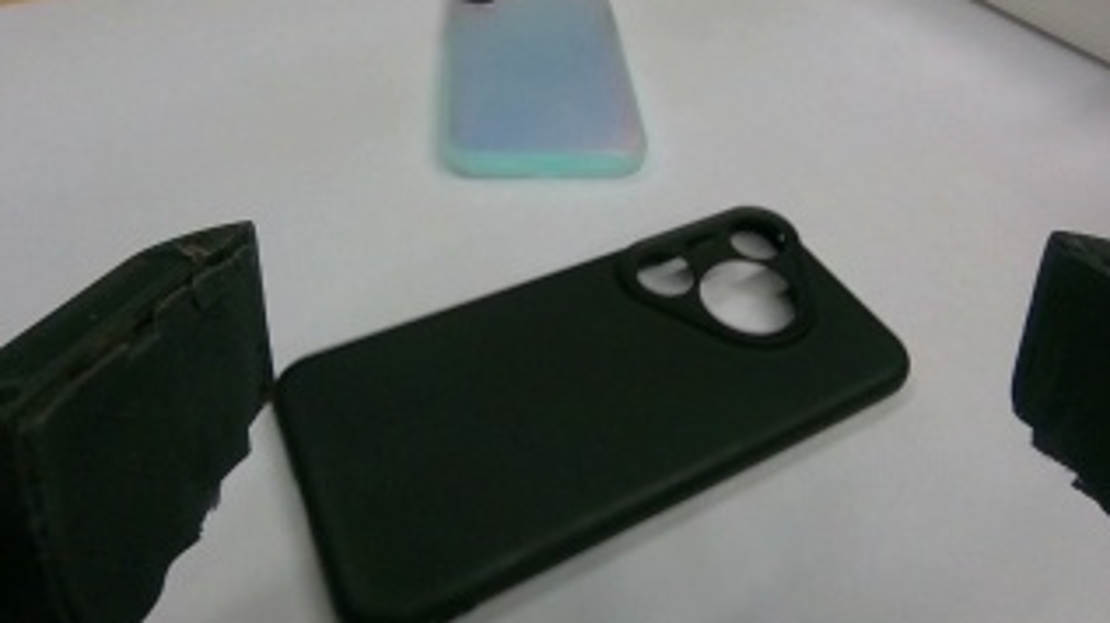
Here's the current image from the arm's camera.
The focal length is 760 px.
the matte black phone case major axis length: 161 millimeters
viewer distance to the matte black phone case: 191 millimeters
